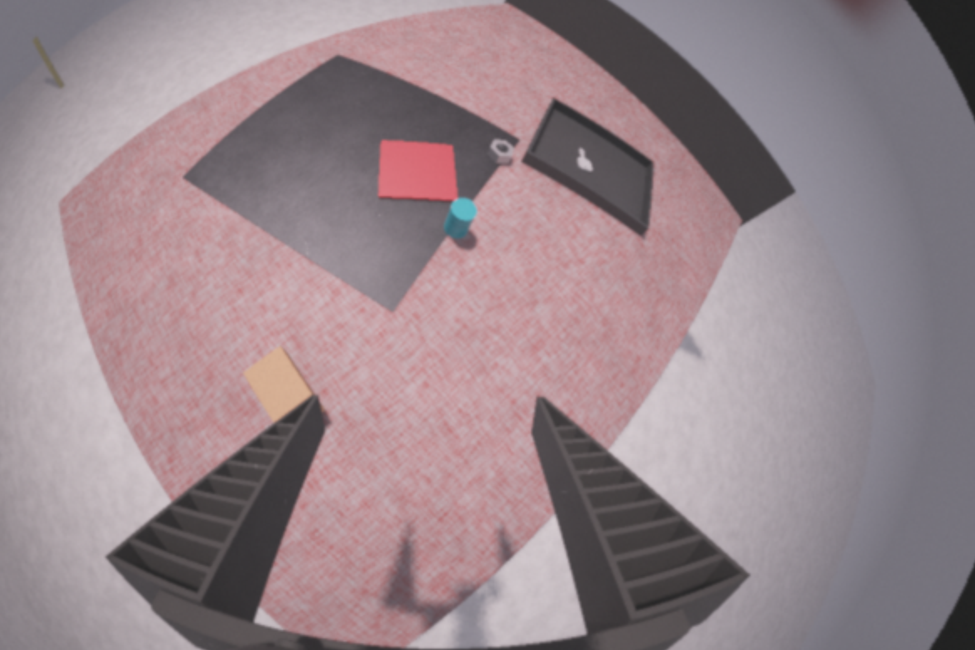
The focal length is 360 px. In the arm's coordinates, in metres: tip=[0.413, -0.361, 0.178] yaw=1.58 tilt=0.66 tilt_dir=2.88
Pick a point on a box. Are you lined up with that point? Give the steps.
Box: pixel (278, 382)
Spot straight below the gripper: (391, 422)
Error right in the image: about -0.112 m
Error up in the image: about 0.032 m
Image right, in the arm's axes = (cos(yaw), sin(yaw)) = (cos(1.58), sin(1.58)) = (-0.009, 1.000)
Image up, in the arm's axes = (-sin(yaw), cos(yaw)) = (-1.000, -0.009)
Move = error right * image right + error up * image up = -0.112 * (-0.009, 1.000) + 0.032 * (-1.000, -0.009) = (-0.031, -0.112) m
Goal = tip + move = (0.413, -0.361) + (-0.031, -0.112) = (0.382, -0.473) m
Length of the move = sqrt((-0.031)^2 + (-0.112)^2) = 0.116 m
Lined up (within 0.02 m)? 0.116 >= 0.02, so no
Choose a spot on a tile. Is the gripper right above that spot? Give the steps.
Tile: pixel (416, 171)
Spot straight below the gripper: (391, 422)
Error right in the image: about 0.016 m
Error up in the image: about 0.311 m
Image right, in the arm's axes = (cos(yaw), sin(yaw)) = (cos(1.58), sin(1.58)) = (-0.009, 1.000)
Image up, in the arm's axes = (-sin(yaw), cos(yaw)) = (-1.000, -0.009)
Move = error right * image right + error up * image up = 0.016 * (-0.009, 1.000) + 0.311 * (-1.000, -0.009) = (-0.311, 0.013) m
Goal = tip + move = (0.413, -0.361) + (-0.311, 0.013) = (0.102, -0.348) m
Length of the move = sqrt((-0.311)^2 + 0.013^2) = 0.311 m
Lined up (within 0.02 m)? 0.311 >= 0.02, so no
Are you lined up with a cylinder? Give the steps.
Cylinder: pixel (459, 218)
Spot straight below the gripper: (391, 422)
Error right in the image: about 0.063 m
Error up in the image: about 0.216 m
Image right, in the arm's axes = (cos(yaw), sin(yaw)) = (cos(1.58), sin(1.58)) = (-0.009, 1.000)
Image up, in the arm's axes = (-sin(yaw), cos(yaw)) = (-1.000, -0.009)
Move = error right * image right + error up * image up = 0.063 * (-0.009, 1.000) + 0.216 * (-1.000, -0.009) = (-0.217, 0.061) m
Goal = tip + move = (0.413, -0.361) + (-0.217, 0.061) = (0.196, -0.300) m
Length of the move = sqrt((-0.217)^2 + 0.061^2) = 0.225 m
Lined up (within 0.02 m)? 0.225 >= 0.02, so no
